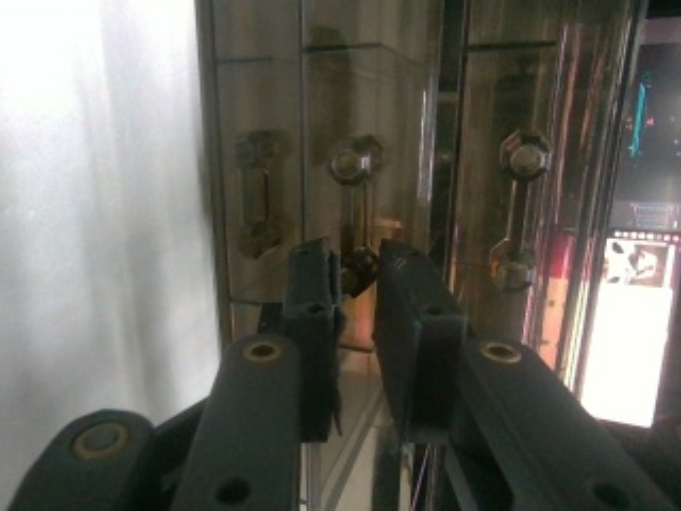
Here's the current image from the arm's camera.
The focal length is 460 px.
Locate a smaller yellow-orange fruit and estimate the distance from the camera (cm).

Not in view

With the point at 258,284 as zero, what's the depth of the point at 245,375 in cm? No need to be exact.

-6

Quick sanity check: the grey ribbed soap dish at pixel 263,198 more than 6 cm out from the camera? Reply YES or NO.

Not in this picture

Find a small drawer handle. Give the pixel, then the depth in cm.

354,260, 10 cm

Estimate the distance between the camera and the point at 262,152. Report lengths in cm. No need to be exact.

11

